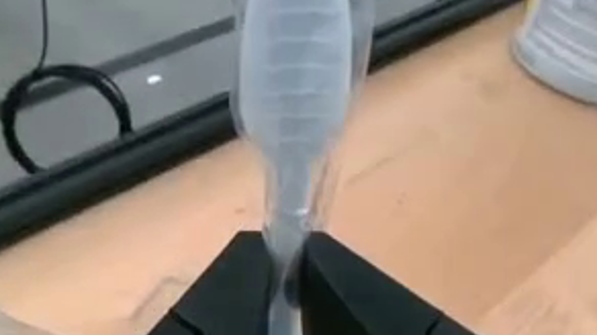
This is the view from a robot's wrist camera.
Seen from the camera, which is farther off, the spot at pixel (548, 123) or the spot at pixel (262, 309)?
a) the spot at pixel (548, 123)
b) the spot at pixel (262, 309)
a
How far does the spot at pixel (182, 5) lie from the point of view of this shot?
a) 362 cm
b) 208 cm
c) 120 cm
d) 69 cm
b
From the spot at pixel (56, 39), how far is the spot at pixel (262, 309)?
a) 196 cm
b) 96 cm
a
